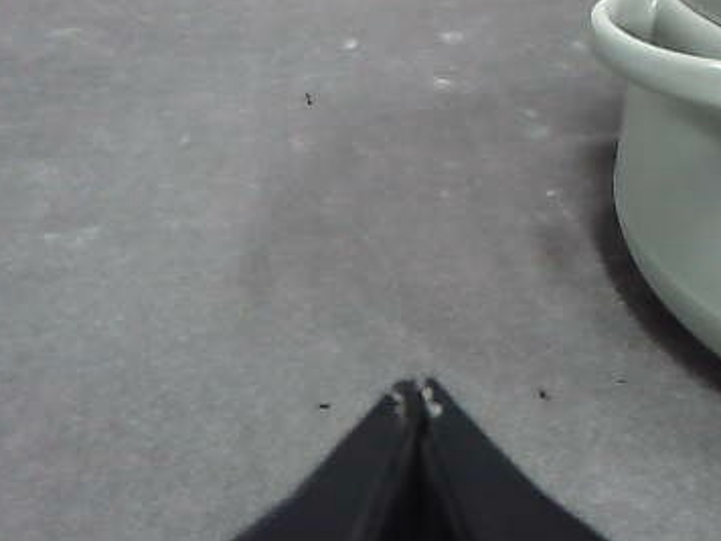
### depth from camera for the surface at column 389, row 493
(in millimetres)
99

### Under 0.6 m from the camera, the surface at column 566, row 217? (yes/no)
yes

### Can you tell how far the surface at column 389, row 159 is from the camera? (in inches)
17.5

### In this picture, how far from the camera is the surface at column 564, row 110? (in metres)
0.480

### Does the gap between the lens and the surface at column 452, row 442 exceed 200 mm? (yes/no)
no

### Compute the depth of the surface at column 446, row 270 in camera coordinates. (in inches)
14.4

